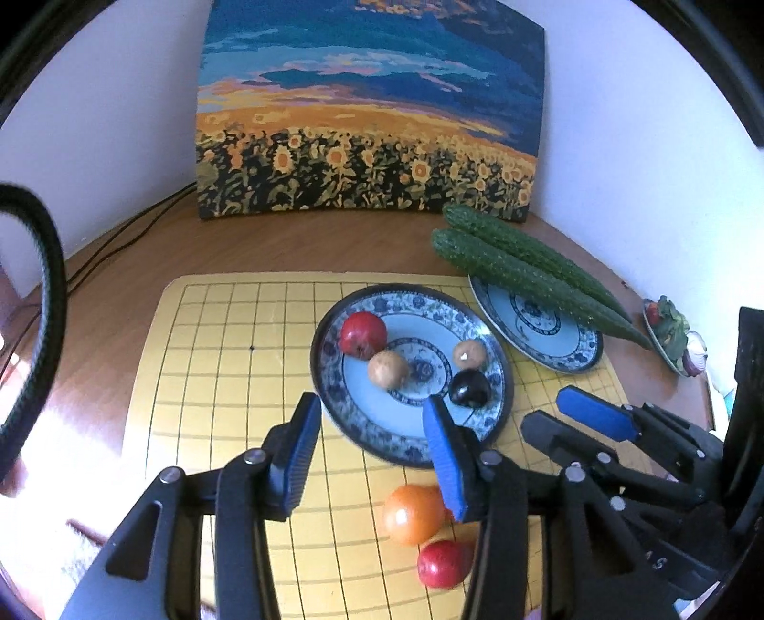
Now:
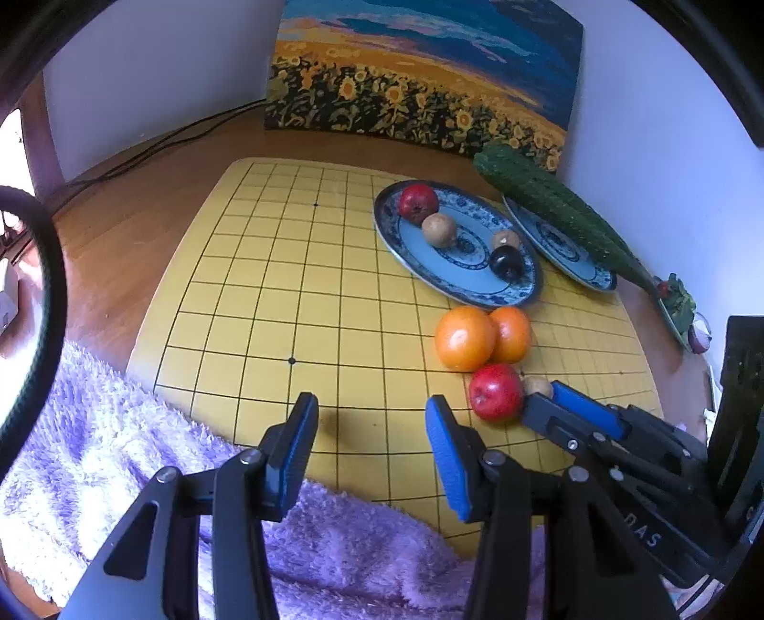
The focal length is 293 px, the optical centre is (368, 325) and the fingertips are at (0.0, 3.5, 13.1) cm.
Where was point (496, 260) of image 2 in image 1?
[456, 391]
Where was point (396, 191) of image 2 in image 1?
[338, 316]
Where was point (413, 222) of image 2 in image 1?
[360, 358]
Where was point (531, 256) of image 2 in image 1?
[500, 359]
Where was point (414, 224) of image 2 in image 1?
[361, 359]
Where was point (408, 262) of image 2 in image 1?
[353, 424]
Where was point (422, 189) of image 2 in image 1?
[365, 319]
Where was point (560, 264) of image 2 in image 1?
[537, 355]
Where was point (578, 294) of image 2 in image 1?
[559, 378]
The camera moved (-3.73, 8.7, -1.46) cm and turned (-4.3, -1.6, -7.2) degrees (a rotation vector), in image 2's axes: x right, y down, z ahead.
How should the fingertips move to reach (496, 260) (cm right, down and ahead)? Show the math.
Match in image 1: (456, 391)
Lens distortion: too large to triangulate
Estimated depth: about 19.8 cm
Right of the camera: about 9.5 cm
Down from the camera: about -4.8 cm
From the fingertips = (right, down, depth) - fingertips = (9.5, -4.8, 19.8) - (0.0, 3.5, 13.1) = (9.5, -8.3, 6.7) cm
Would closing now pinch that exact spot? no
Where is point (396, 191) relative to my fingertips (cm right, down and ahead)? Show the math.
Match in image 1: (338, 316)
Lens distortion: too large to triangulate
Estimated depth: about 22.9 cm
Right of the camera: about 2.4 cm
Down from the camera: about -11.3 cm
From the fingertips = (right, down, depth) - fingertips = (2.4, -11.3, 22.9) - (0.0, 3.5, 13.1) = (2.4, -14.8, 9.8) cm
Would closing now pinch that exact spot? no
